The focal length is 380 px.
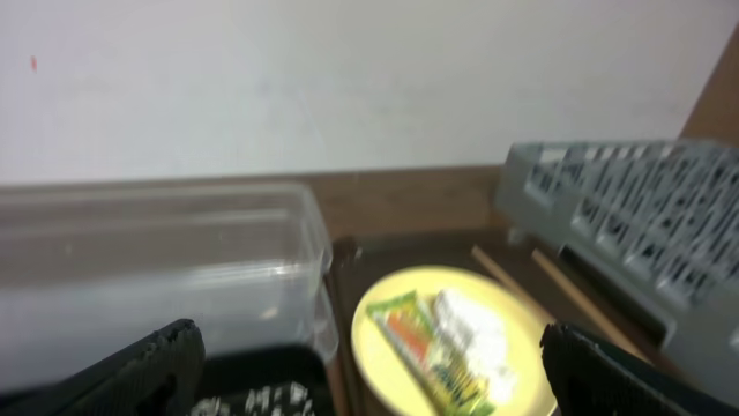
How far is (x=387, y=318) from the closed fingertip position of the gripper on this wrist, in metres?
0.28

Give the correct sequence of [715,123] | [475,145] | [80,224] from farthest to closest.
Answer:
[715,123] → [475,145] → [80,224]

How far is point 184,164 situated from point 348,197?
0.838 ft

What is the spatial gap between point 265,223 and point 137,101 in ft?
0.97

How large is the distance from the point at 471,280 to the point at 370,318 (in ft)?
0.41

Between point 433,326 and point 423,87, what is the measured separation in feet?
1.38

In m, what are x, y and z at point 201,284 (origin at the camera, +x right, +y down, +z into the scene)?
(-0.170, 0.076, 0.373)

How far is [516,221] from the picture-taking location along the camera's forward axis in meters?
0.56

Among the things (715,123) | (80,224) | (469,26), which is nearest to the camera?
(80,224)

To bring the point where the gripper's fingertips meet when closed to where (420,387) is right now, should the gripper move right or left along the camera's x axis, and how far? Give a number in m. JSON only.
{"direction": "right", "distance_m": 0.041}

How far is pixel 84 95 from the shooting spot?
19.26 inches

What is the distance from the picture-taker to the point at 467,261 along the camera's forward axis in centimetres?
46.6

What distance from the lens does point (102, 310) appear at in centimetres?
34.3

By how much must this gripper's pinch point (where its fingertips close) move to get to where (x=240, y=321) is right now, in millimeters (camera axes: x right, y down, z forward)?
(-103, 56, 201)

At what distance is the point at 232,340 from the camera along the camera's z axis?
301mm

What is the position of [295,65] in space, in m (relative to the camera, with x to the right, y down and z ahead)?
(-0.115, -0.213, 0.555)

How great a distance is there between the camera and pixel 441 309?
36.2 cm

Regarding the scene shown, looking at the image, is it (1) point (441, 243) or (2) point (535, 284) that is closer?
(2) point (535, 284)

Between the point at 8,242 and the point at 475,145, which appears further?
the point at 475,145

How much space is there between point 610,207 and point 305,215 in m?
0.34

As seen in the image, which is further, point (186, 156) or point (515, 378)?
point (186, 156)

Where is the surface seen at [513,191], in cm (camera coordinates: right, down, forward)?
(21.4, -2.6, 56.8)

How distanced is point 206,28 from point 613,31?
0.72m

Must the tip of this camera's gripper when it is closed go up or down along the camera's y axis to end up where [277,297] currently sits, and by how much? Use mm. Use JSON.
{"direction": "down", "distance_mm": 43}

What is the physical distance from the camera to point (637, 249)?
15.70 inches

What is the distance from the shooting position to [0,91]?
46.1 cm

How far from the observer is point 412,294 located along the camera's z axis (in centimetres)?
39.4
